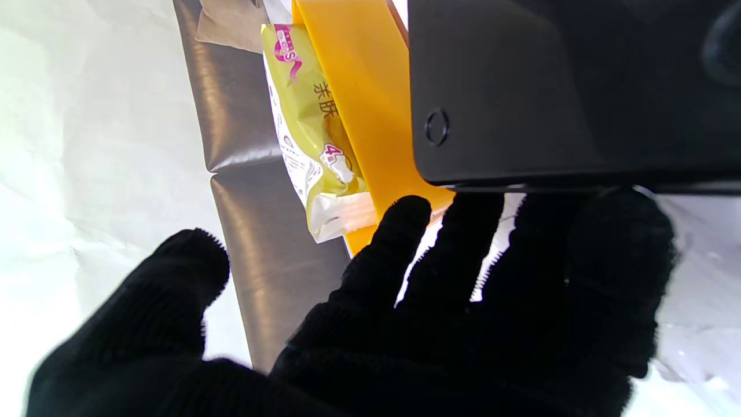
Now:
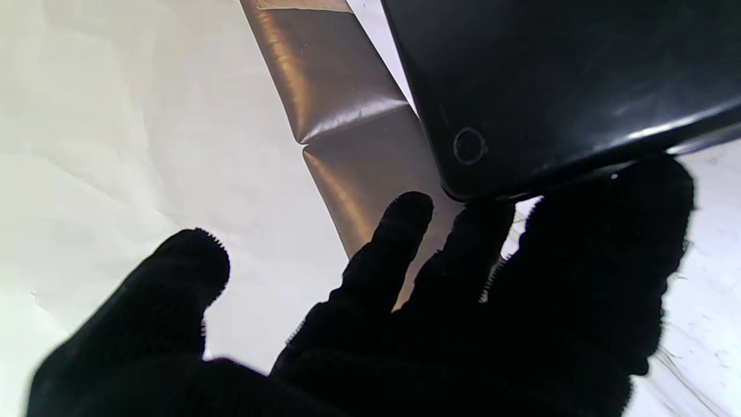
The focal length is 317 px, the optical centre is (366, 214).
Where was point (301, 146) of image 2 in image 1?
[210, 174]
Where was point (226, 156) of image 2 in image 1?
[139, 173]
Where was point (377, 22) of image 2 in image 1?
hidden
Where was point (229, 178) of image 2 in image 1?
[138, 194]
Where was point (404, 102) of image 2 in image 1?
hidden
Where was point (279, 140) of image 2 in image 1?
[191, 166]
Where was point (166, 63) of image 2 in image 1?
[95, 77]
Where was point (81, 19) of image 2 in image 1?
[15, 19]
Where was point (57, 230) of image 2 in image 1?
out of view
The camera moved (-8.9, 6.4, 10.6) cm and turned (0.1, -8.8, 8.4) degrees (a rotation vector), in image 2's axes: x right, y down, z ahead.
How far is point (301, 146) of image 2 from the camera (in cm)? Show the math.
Match in image 1: (210, 174)
Lens distortion: small
Without the rotation = (210, 174) rotated by (-0.1, 8.8, -8.4) degrees = (263, 195)
Disparity in y = 195 − 146 = 49 px
Pixels from centre = 195 − 214 = -19 px
Depth = (focal length × move down − pixels from centre × move ahead) / disparity = (317 × 6.4 − (-19) × 10.6) / 49 = (2028.8 − (-201.4)) / 49 = 2230.2 / 49 = 45.5 cm
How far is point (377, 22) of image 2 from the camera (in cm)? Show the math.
Match in image 1: hidden, so can't triangulate
Estimated depth ≈ 47.1 cm
